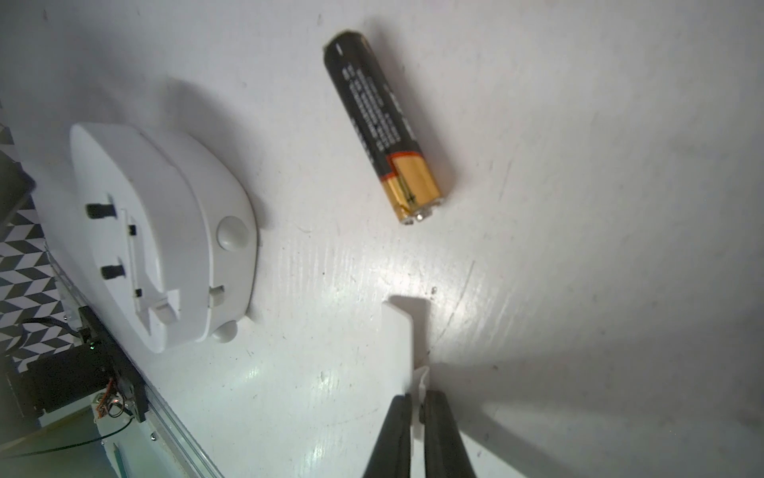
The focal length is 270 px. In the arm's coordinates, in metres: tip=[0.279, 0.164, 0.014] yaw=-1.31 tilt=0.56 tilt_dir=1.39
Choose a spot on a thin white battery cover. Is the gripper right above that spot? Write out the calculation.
Thin white battery cover: pixel (407, 331)
Where the gripper would land: (404, 398)
Gap right in the image ≈ 0.000 m
Gap up in the image ≈ 0.025 m
Image right, in the arm's axes = (cos(yaw), sin(yaw)) = (cos(-1.31), sin(-1.31)) = (0.258, -0.966)
Image up, in the arm's axes = (-sin(yaw), cos(yaw)) = (0.966, 0.258)
Move = gap right × image right + gap up × image up = 0.000 × (0.258, -0.966) + 0.025 × (0.966, 0.258) = (0.024, 0.006) m
Target = tip + move = (0.279, 0.164) + (0.024, 0.006) = (0.303, 0.170) m
Length of the move = √(0.024² + 0.006²) = 0.025 m
Lined up (within 0.02 m)? 0.025 ≥ 0.02, so no
